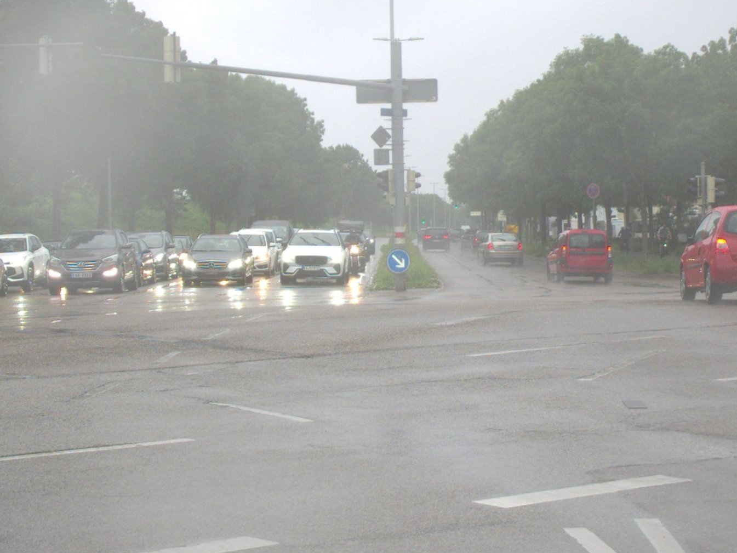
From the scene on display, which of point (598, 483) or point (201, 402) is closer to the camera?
point (598, 483)

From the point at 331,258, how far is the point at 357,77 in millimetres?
9331

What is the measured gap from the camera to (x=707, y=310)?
80.6 ft

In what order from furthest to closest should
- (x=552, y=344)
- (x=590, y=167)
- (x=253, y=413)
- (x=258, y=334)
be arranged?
1. (x=590, y=167)
2. (x=258, y=334)
3. (x=552, y=344)
4. (x=253, y=413)

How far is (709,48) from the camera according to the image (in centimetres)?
7647

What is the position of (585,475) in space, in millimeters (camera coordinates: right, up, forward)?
(1258, -1146, 10892)

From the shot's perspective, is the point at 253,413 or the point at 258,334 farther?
the point at 258,334

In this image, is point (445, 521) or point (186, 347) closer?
point (445, 521)

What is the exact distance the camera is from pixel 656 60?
2757 inches

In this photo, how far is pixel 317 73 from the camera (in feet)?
153

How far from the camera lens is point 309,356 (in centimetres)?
1847

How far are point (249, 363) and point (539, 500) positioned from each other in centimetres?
810

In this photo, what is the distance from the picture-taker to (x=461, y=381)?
16.3m

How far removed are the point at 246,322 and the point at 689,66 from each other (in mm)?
49866

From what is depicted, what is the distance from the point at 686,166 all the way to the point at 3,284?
6368cm

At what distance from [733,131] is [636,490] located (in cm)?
6127

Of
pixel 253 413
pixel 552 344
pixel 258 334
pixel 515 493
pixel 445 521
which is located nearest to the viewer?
pixel 445 521

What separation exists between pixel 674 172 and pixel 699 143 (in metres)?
2.03

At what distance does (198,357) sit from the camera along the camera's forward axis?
1841 cm

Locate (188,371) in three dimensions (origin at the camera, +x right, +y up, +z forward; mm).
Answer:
(-1661, -871, 17339)

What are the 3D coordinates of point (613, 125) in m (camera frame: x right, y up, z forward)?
(9.13, 5.56, 69.55)

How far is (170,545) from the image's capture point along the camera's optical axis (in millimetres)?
8790

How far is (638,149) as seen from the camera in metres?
70.5
